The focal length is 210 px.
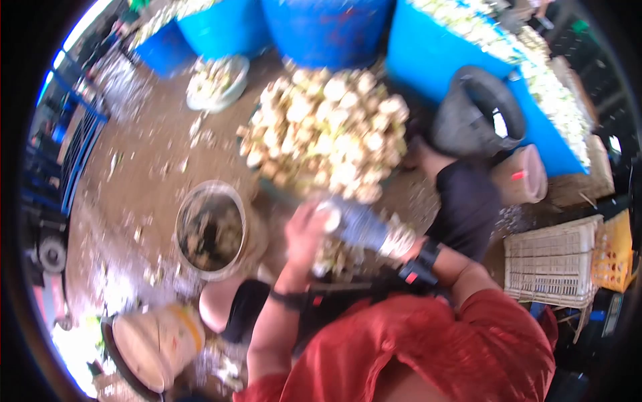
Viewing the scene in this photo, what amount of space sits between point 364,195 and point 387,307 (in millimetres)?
314

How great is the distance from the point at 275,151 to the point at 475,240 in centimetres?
54.4

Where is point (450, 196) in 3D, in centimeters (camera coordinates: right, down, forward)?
(26.8, -1.7, 42.1)

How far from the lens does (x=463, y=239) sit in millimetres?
357

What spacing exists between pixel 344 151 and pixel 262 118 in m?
0.255

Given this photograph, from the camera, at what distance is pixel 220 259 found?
0.609 metres

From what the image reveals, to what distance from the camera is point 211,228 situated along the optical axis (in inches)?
24.62

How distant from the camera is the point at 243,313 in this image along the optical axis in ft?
1.062

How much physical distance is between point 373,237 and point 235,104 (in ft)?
2.922

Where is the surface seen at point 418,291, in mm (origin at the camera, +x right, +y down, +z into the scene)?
(152, 158, 324)

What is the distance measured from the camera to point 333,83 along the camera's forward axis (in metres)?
0.460

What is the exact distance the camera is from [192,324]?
556 mm

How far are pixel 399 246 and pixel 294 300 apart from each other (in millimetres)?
211

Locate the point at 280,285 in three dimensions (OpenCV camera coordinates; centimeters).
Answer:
(-9.5, 14.3, 33.3)

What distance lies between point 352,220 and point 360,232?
0.088 feet

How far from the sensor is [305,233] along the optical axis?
341mm

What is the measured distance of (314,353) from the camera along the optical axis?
9.37 inches

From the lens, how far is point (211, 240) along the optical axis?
610 millimetres
